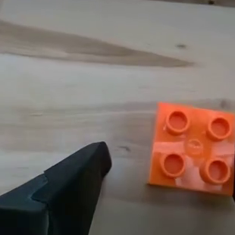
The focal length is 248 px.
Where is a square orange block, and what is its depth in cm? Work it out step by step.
Position in the image: (193, 148)
Edge pixels: (153, 142), (234, 154)
Span in pixels = sqrt((234 - 153)^2 + (154 - 142)^2) = 82 px
Physical span ≈ 3.1 cm
Depth = focal length * physical span / span in pixels = 248 * 3.1 / 82 = 9.4 cm
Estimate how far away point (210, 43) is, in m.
0.133
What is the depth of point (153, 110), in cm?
12.0
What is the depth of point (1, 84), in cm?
12.2
